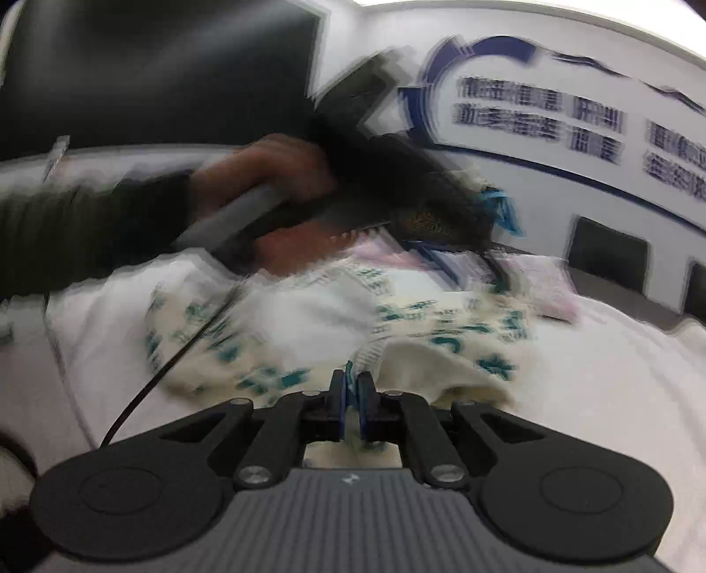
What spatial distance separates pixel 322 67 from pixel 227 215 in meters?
2.86

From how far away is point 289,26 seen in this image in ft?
6.03

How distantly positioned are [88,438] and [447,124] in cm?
288.9

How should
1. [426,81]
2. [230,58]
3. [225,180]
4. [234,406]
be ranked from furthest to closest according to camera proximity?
[426,81] > [230,58] > [225,180] > [234,406]

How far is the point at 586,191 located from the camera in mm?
1953

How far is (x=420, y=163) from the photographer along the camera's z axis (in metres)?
0.18

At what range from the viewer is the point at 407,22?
2186 mm

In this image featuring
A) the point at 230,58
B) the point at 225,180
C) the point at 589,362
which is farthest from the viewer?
the point at 230,58

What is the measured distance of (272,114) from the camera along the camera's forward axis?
6.934ft

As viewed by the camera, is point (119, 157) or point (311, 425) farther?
point (119, 157)

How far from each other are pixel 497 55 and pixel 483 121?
63.4 cm

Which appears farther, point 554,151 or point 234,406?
point 554,151

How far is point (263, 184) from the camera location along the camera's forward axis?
0.20m

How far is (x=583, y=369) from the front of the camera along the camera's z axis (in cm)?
31.5

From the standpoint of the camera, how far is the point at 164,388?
21.6 centimetres

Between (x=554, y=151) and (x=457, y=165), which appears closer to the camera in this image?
(x=554, y=151)

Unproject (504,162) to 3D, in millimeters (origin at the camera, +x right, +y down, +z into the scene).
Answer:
(1197, -1079, 2251)

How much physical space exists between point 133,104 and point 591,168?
10.212ft

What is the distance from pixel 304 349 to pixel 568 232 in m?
2.56

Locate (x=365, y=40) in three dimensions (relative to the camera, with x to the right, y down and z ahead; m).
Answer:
(0.120, -2.484, 2.442)

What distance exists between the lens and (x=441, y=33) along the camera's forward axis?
6.875 feet

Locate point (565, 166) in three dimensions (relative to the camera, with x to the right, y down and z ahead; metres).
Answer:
(1.620, -1.016, 1.990)

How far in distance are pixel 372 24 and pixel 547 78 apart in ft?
5.59
